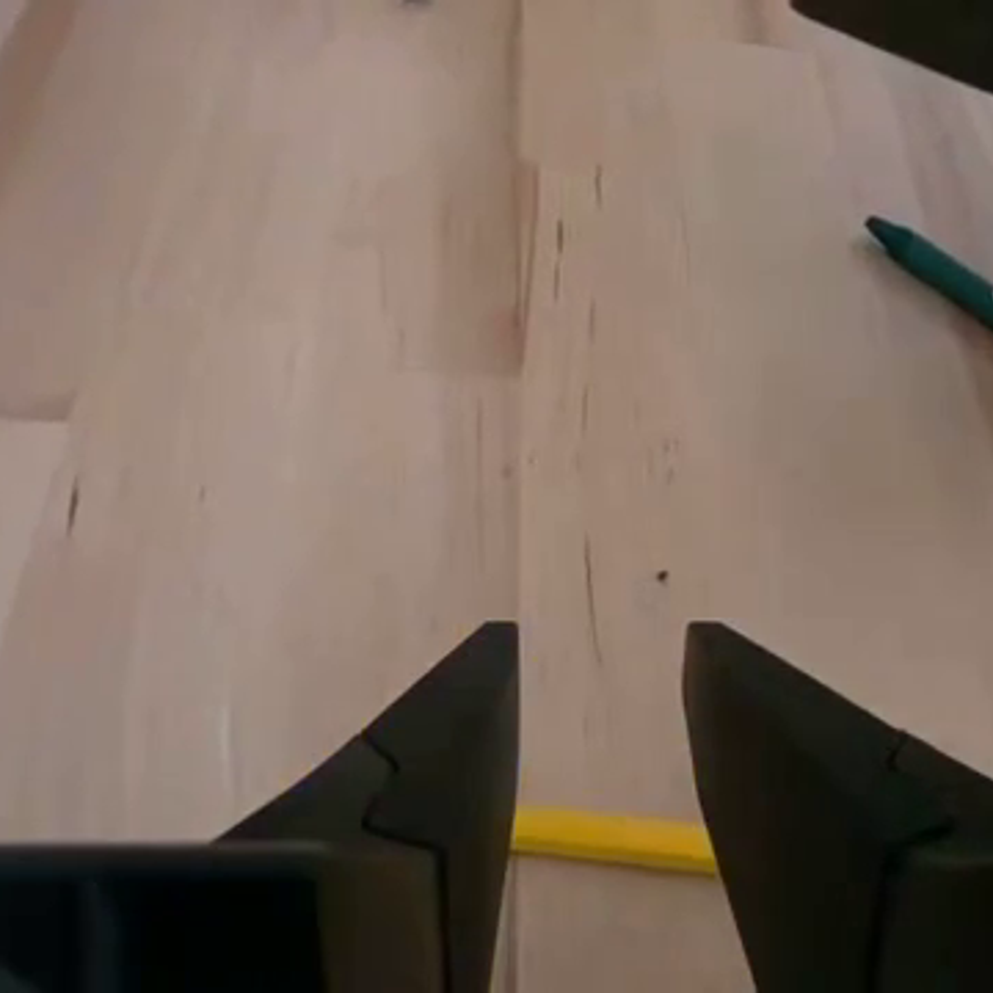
The thin yellow stick near (605, 834) is located 6 cm from the end effector's fingertips.
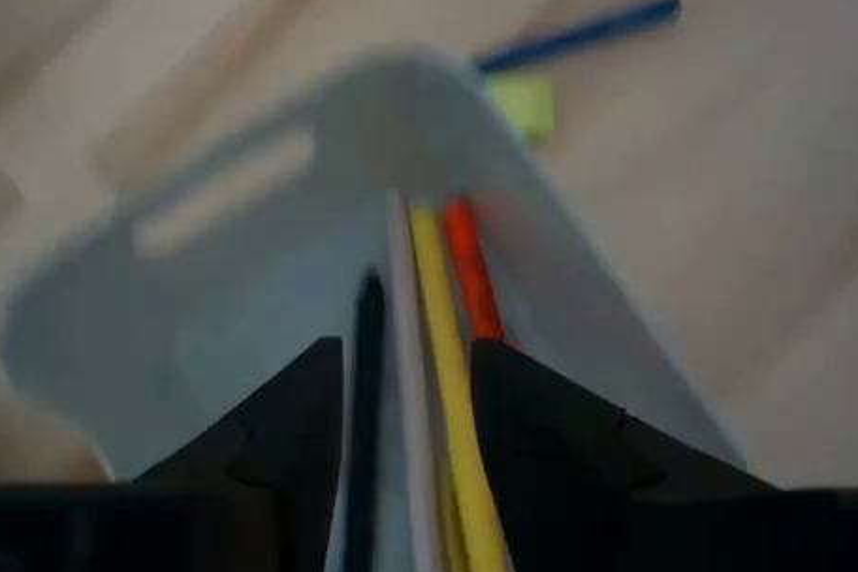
The blue pen near (580, 32) is located 17 cm from the end effector's fingertips.
